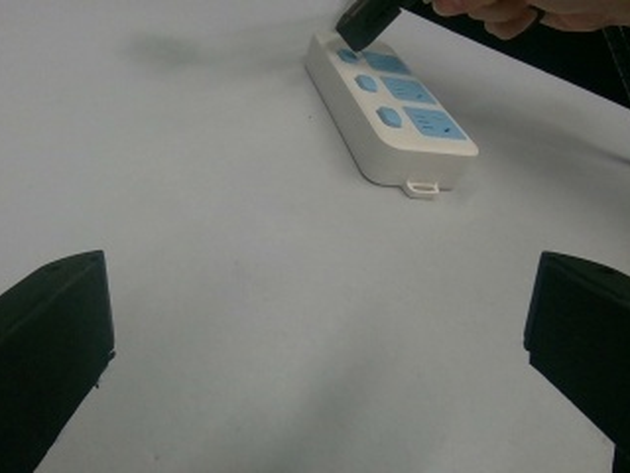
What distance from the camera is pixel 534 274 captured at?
24.9 centimetres

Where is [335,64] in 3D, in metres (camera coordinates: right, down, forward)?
(0.014, -0.125, 0.311)

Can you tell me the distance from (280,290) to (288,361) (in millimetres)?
34

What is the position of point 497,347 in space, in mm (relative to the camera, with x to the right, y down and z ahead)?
(83, 51, 202)

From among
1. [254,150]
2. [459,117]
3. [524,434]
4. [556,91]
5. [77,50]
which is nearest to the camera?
[524,434]

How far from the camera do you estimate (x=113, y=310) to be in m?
0.158

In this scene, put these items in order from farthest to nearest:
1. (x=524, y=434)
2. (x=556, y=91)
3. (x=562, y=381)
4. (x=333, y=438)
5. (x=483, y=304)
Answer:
1. (x=556, y=91)
2. (x=483, y=304)
3. (x=524, y=434)
4. (x=333, y=438)
5. (x=562, y=381)

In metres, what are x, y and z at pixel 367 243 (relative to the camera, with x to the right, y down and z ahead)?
(0.027, 0.004, 0.227)

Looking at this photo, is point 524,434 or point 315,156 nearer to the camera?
point 524,434

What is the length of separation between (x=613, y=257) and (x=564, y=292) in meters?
0.249

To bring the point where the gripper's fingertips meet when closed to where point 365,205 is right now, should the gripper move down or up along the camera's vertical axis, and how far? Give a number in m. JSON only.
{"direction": "up", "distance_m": 0.025}

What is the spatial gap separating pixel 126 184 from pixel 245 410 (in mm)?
127

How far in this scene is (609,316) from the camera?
7.5 cm

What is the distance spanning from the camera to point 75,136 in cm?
22.0

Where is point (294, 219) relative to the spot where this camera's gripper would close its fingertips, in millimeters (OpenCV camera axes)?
(-11, -16, 110)

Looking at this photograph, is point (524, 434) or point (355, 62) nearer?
point (524, 434)

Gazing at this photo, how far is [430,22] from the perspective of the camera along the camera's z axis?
55.2 centimetres

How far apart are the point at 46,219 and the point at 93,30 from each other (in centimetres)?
20.1

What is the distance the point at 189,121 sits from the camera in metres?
0.261

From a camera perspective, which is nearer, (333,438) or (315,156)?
(333,438)

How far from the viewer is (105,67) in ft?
0.906

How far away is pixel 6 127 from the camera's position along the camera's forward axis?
0.210 metres

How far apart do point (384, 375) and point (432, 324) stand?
0.040m

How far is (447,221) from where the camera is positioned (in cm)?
26.2

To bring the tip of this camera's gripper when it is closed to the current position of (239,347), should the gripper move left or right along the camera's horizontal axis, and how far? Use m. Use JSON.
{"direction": "left", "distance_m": 0.030}

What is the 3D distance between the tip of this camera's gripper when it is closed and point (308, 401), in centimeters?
6.8

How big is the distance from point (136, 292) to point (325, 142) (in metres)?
0.165
